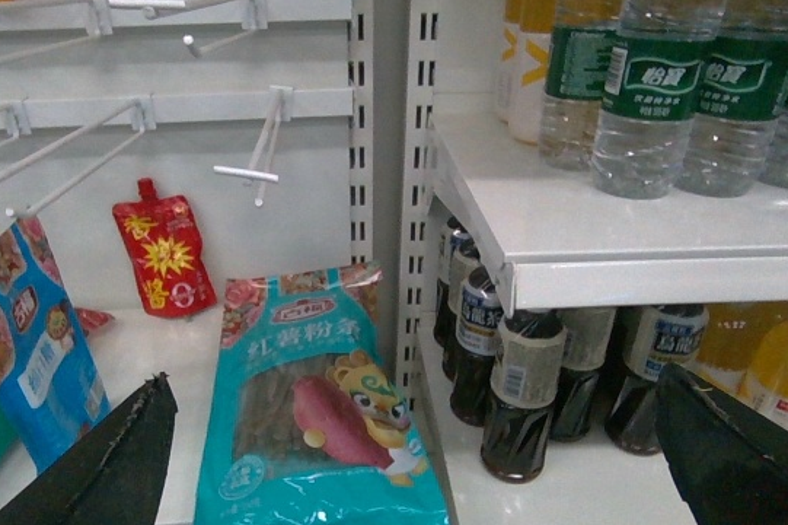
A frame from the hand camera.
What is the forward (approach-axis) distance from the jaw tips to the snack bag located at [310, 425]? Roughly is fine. Approximately 31 centimeters.
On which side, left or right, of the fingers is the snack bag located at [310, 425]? My answer: left.
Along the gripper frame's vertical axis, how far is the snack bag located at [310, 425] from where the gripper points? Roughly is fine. Shift 31 centimeters down.
